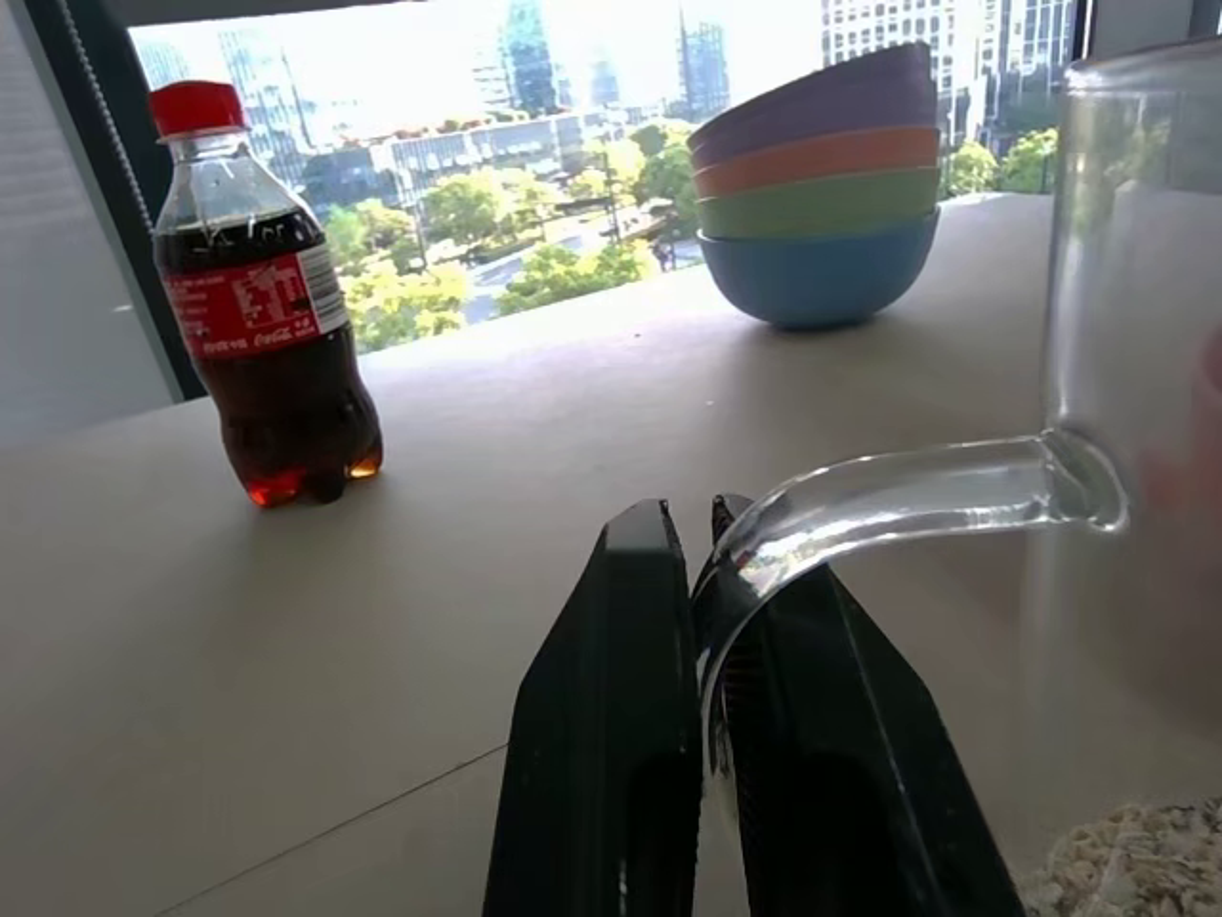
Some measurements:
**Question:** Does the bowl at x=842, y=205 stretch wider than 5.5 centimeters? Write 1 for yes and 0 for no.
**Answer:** 0

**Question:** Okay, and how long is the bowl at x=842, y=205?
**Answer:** 12.3 centimeters

